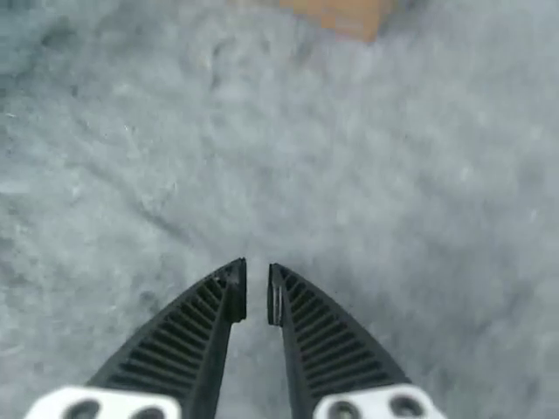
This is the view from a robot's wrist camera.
### How far is the surface at column 278, row 188 from where the picture was taken?
173 millimeters

### If I'm looking through this camera, how far away is the surface at column 46, row 308?
144 millimeters

### what's the real distance the surface at column 163, row 368 to the surface at column 4, row 40
173 millimeters

### Tell me how far into the scene the surface at column 4, row 40 sits, measured from the camera.
176 millimeters

### please estimate depth for the surface at column 163, row 368
89 millimeters

